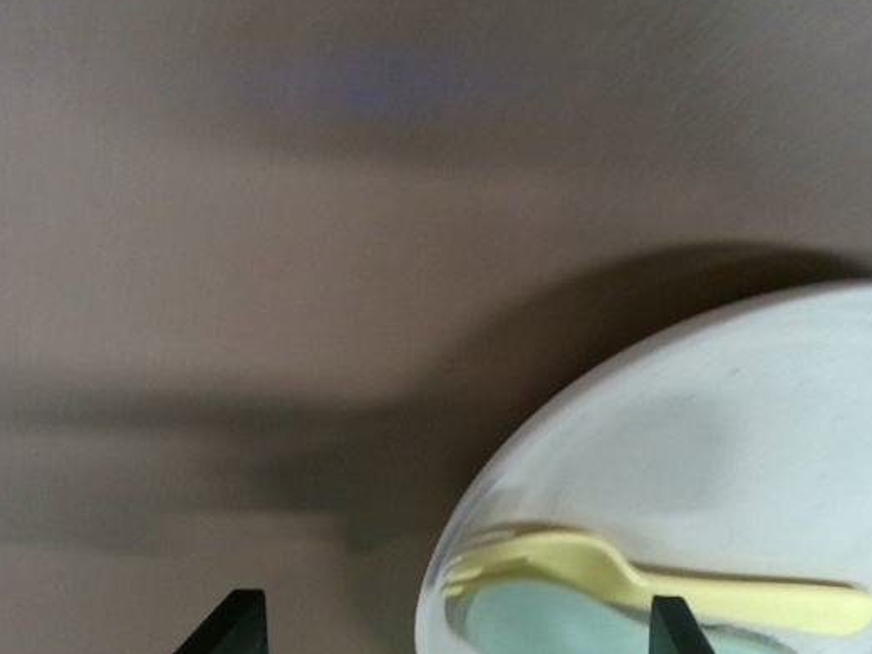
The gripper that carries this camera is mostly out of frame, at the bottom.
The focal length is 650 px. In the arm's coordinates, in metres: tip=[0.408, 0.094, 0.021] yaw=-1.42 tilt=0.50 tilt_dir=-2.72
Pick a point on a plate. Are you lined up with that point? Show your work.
Plate: at (829, 398)
Spot straight below the gripper: (452, 576)
Error right in the picture ≈ 0.105 m
Error up in the picture ≈ 0.042 m
Picture right, in the arm's axes = (cos(yaw), sin(yaw)) = (cos(-1.42), sin(-1.42)) = (0.150, -0.989)
Picture up, in the arm's axes = (-sin(yaw), cos(yaw)) = (0.989, 0.150)
Move = error right × picture right + error up × picture up = 0.105 × (0.150, -0.989) + 0.042 × (0.989, 0.150) = (0.057, -0.098) m
Goal = tip + move = (0.408, 0.094) + (0.057, -0.098) = (0.465, -0.004) m
Length of the move = √(0.057² + (-0.098)²) = 0.113 m
Lined up (within 0.02 m)? 0.113 ≥ 0.02, so no
